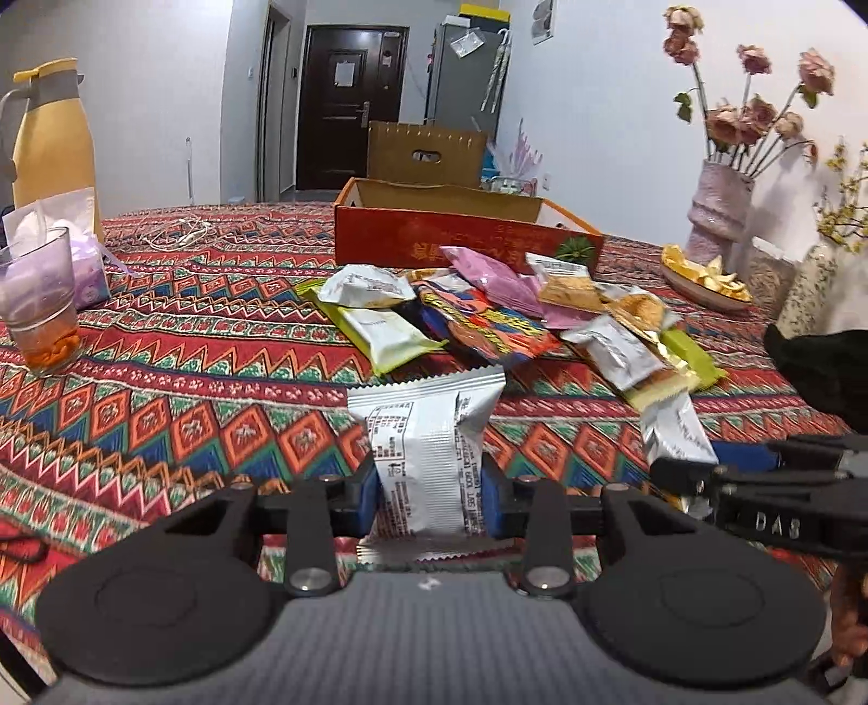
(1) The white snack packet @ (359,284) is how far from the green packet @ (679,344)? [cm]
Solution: About 29.9 cm, straight-line.
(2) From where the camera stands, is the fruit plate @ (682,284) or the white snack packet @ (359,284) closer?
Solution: The nearer one is the white snack packet.
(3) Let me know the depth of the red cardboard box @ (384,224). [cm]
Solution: 42.6 cm, roughly.
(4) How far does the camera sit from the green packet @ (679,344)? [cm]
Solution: It's roughly 33.9 cm from the lens.
